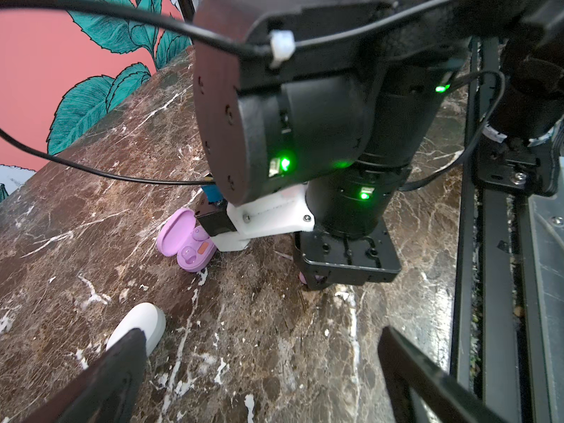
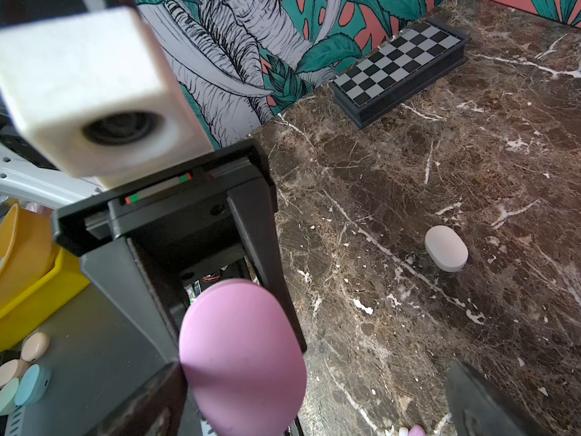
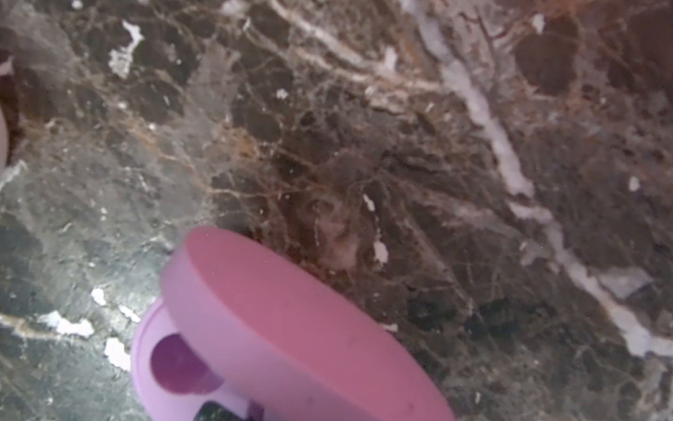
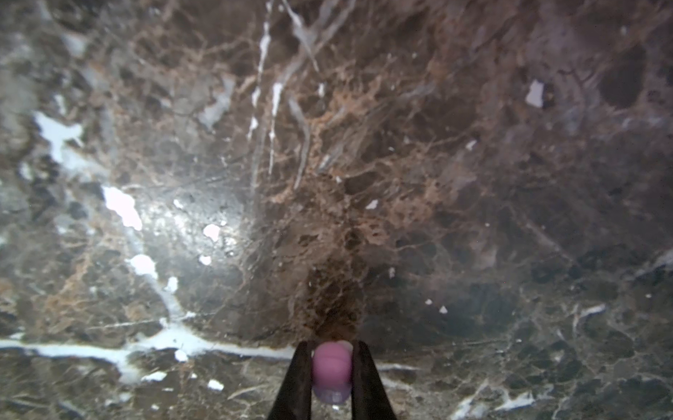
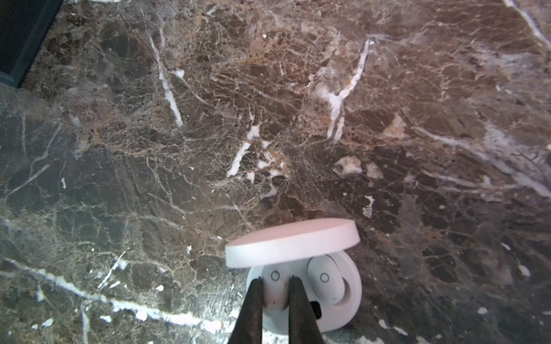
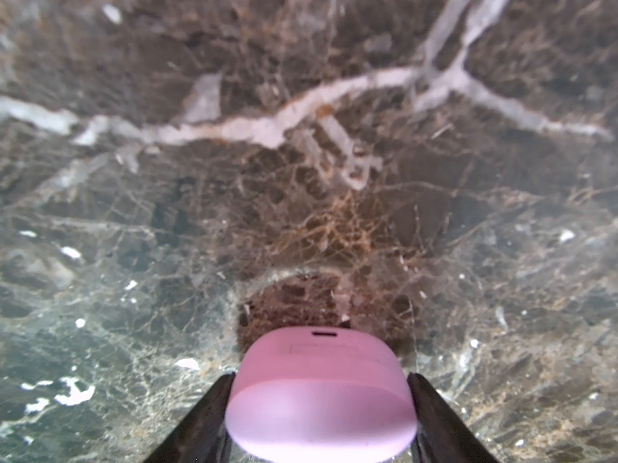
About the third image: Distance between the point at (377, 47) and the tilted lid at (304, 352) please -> ~2.9 in
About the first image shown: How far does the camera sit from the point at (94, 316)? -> ~10.5 in
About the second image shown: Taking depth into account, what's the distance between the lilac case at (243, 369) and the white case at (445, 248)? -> ~12.5 in
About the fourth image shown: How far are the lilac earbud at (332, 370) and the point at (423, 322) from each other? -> ~1.7 in
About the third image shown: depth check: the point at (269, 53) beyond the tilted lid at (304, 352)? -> yes
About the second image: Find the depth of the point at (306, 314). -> ~15.1 in
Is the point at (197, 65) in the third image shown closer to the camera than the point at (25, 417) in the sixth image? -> yes
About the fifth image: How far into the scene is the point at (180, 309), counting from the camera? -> ~5.0 in
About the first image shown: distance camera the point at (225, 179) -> ~3.9 in
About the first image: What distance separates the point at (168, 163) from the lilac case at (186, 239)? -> ~7.1 in
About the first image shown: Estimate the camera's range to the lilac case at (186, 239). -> ~11.4 in
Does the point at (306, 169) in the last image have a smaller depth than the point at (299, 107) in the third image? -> yes
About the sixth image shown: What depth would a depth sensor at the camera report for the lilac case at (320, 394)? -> ~2.8 in
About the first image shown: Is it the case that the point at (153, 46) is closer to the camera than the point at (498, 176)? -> no
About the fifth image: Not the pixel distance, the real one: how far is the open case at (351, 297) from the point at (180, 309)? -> ~4.2 in
